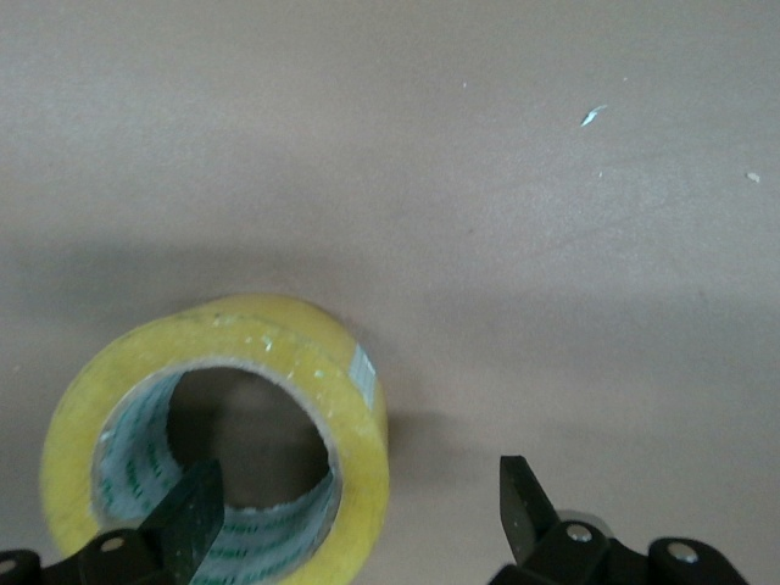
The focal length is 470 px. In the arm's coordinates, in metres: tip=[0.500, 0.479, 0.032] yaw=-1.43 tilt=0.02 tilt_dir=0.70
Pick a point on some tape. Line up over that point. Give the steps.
Tape: at (110, 466)
Going straight down, the gripper lands at: (361, 466)
Offset right in the image ~ -0.078 m
Offset up in the image ~ 0.009 m
Image right, in the arm's axes = (cos(yaw), sin(yaw)) = (cos(-1.43), sin(-1.43)) = (0.140, -0.990)
Image up, in the arm's axes = (-sin(yaw), cos(yaw)) = (0.990, 0.140)
Move = offset right * image right + offset up * image up = -0.078 * (0.140, -0.990) + 0.009 * (0.990, 0.140) = (-0.002, 0.078) m
New position = tip + move = (0.500, 0.479) + (-0.002, 0.078) = (0.498, 0.557) m
Length of the move = sqrt((-0.002)**2 + 0.078**2) = 0.078 m
Lined up to begin with (within 0.02 m)? 0.078 >= 0.02, so no
